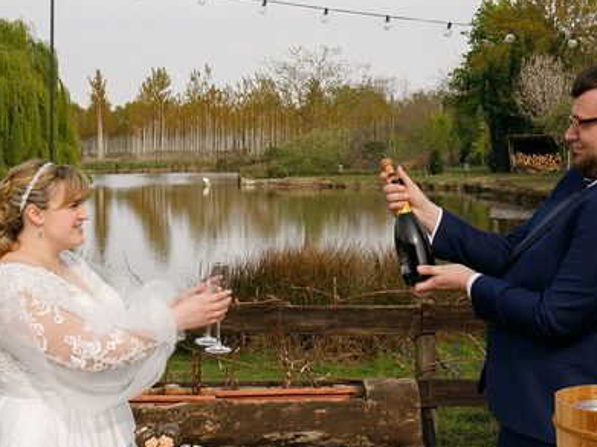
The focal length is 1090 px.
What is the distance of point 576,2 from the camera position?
4930 centimetres

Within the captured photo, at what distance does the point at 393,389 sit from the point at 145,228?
67.5ft

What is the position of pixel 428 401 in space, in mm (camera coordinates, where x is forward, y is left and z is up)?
(6997, -829, -1143)

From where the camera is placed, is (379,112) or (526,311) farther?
(379,112)

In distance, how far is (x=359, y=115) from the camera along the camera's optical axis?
182ft

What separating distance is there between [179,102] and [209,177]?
12.0m

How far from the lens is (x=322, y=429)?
6117 mm

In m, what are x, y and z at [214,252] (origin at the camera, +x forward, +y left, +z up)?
(18.82, 1.45, -0.50)

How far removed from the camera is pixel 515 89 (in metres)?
45.5

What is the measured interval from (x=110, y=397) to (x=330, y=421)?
2.66 meters

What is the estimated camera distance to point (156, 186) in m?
48.3

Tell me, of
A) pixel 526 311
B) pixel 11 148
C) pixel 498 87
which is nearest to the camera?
pixel 526 311

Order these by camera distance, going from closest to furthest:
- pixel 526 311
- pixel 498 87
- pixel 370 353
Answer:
pixel 526 311
pixel 370 353
pixel 498 87

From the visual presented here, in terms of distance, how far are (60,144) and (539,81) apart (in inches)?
818

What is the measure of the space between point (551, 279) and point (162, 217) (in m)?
26.6

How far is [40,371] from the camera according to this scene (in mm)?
3556

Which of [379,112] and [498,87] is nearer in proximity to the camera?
[498,87]

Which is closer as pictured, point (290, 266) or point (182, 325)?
point (182, 325)

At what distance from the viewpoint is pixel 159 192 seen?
41.9m

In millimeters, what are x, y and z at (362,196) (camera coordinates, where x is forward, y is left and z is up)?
(38387, -2229, 952)

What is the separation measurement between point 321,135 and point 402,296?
130 ft

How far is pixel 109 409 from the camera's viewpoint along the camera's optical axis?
3789mm

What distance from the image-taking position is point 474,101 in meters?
57.4
